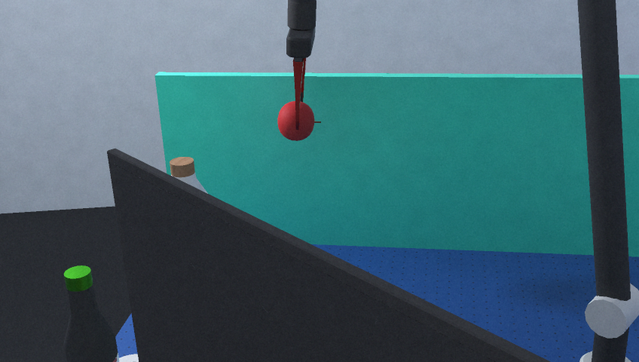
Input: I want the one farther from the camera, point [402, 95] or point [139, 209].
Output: point [402, 95]
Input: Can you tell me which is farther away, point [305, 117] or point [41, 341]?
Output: point [41, 341]
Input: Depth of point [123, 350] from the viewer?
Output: 1.20 m
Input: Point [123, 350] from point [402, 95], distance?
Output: 0.59 m
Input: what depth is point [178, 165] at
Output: 1.02 m
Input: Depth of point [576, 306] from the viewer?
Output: 1.26 m
